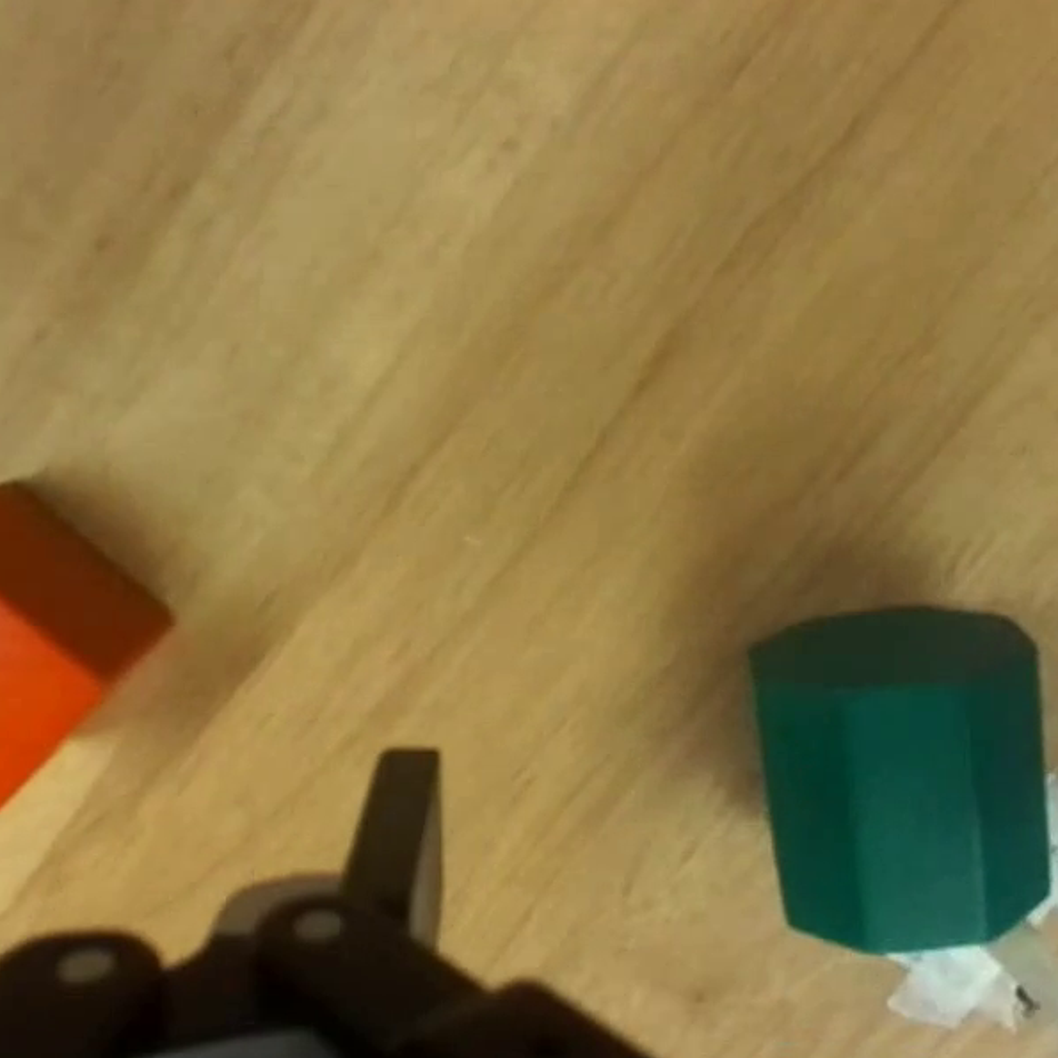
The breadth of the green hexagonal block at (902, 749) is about 3.6 cm.
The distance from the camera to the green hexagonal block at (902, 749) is 16.5 cm.
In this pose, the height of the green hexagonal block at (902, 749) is 3.7 cm.
